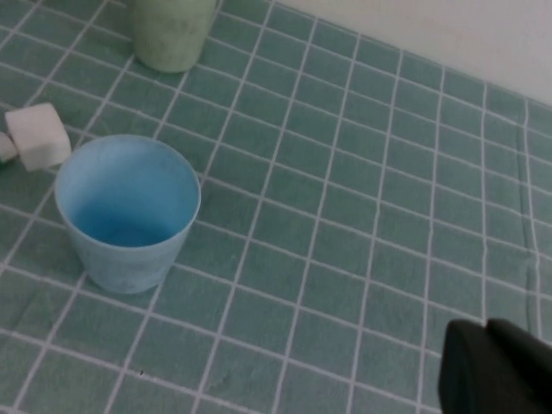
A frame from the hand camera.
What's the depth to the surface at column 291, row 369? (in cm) Approx. 36 cm.
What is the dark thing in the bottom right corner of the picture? Part of the gripper
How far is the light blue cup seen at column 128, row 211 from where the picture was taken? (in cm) Approx. 36 cm.
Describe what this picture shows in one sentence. A light blue cup stands on a green tiled surface with pale grout lines, with a white object and a green container near it and part of a dark gripper at the lower right.
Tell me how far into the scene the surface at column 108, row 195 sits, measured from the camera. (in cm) Approx. 34 cm.
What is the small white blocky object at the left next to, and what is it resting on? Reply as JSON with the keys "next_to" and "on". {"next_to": "blue cup", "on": "green tiled surface"}
